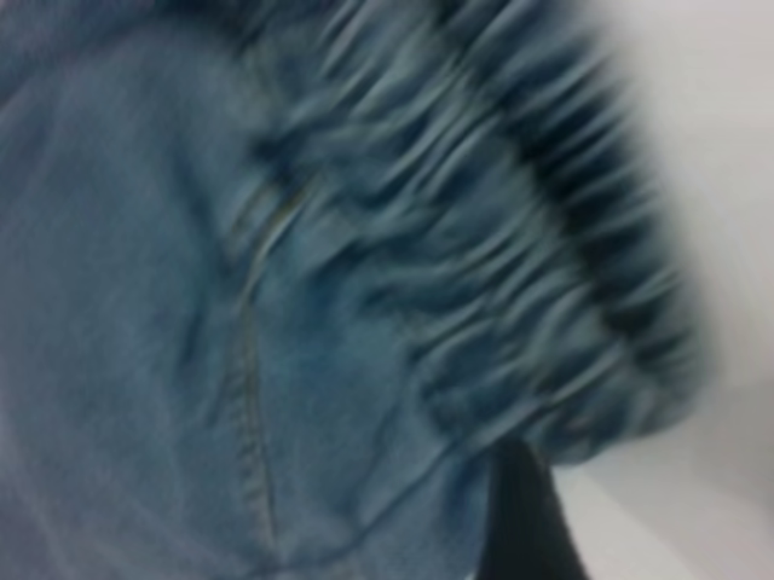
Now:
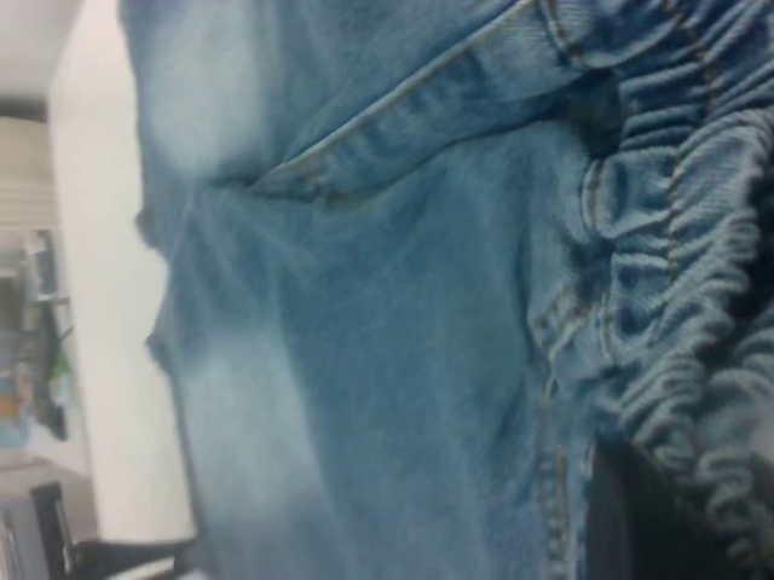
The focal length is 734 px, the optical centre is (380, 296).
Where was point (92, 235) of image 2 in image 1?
out of view
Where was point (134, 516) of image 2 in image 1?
out of view
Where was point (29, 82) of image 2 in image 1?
out of view
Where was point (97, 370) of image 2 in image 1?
out of view
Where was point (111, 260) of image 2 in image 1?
out of view
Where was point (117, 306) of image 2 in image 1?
out of view
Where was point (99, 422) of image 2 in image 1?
out of view
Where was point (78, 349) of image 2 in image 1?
out of view
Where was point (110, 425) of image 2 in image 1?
out of view
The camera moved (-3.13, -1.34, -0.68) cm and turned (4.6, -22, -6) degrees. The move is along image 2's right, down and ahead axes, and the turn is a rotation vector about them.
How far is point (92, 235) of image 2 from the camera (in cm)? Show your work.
Same point in image 1: out of view, so can't triangulate
Depth ≈ 75.3 cm
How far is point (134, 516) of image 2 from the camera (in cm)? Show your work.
Same point in image 1: out of view, so can't triangulate
Depth ≈ 71.4 cm
